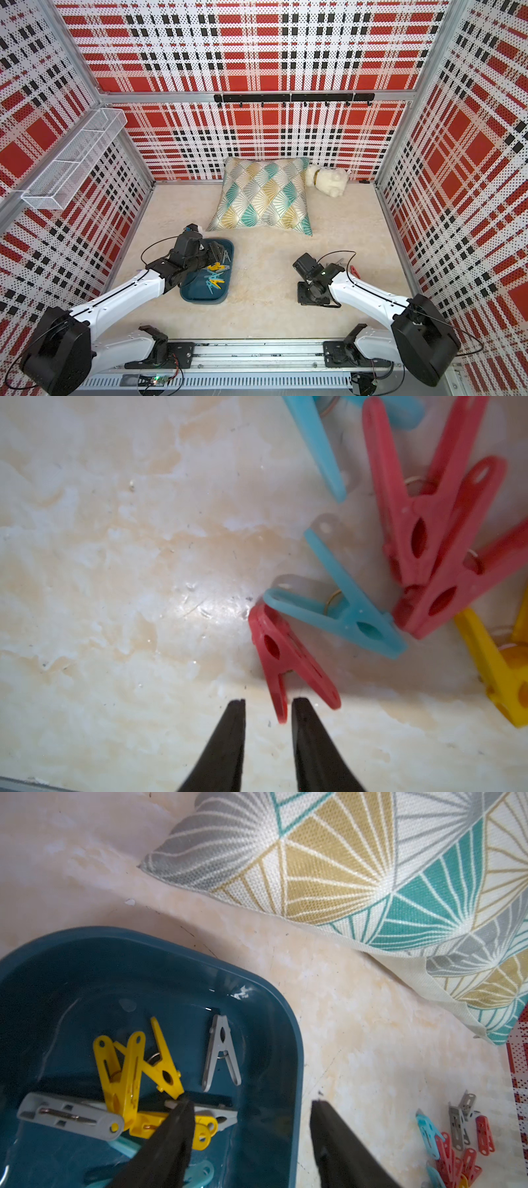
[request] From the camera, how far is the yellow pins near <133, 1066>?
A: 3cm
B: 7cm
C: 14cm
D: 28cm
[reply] C
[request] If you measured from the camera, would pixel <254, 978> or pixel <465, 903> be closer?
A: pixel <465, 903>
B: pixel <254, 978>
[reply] B
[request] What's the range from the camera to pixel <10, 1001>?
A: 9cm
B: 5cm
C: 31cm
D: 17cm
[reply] A
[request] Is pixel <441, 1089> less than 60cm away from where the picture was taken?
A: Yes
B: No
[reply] A
